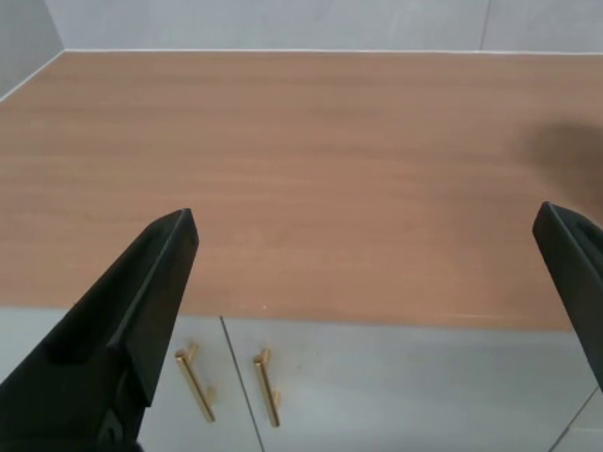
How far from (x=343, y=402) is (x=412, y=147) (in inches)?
12.47

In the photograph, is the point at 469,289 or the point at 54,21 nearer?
the point at 469,289

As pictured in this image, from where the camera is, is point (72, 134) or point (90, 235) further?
point (72, 134)

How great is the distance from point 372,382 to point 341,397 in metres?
0.053

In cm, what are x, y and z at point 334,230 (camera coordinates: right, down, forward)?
(3.4, 0.4, 45.9)

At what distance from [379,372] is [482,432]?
0.205 meters

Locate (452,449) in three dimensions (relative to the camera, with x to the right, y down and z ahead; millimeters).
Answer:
(206, 305, 597)

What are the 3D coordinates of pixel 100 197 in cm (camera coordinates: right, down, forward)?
(-22.2, -3.1, 52.4)

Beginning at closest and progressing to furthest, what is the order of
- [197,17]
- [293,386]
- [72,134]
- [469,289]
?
[469,289] → [293,386] → [72,134] → [197,17]

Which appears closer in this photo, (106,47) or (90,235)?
(90,235)

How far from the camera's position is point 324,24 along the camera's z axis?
2.564 ft

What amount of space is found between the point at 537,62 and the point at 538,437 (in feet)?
1.921

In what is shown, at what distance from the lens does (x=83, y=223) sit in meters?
0.494

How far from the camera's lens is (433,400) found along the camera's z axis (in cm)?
49.3

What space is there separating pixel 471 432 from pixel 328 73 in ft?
1.849

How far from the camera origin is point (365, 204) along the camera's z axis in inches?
19.13

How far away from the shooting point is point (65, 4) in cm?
81.3

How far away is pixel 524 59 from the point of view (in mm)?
752

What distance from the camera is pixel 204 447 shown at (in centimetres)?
66.3

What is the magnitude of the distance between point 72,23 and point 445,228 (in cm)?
75.2

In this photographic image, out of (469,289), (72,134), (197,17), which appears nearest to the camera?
(469,289)

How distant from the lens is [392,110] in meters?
0.637

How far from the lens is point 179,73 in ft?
2.504
